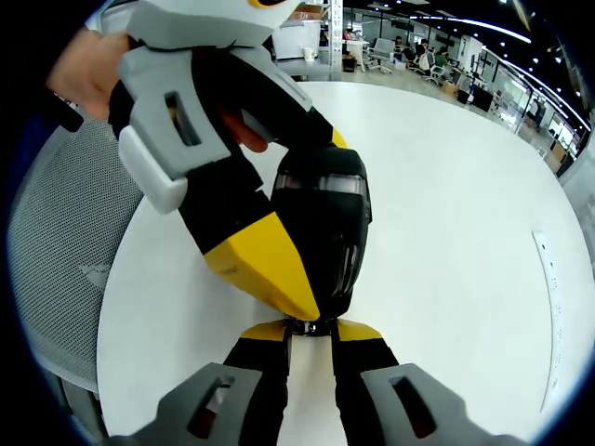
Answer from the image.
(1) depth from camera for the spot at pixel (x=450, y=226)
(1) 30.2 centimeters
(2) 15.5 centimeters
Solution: (2)
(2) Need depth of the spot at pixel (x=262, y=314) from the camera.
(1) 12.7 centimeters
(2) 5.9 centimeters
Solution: (1)
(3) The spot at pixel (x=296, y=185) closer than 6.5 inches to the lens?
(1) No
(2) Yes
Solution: (2)
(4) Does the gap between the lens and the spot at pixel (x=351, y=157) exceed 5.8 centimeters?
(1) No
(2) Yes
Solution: (2)
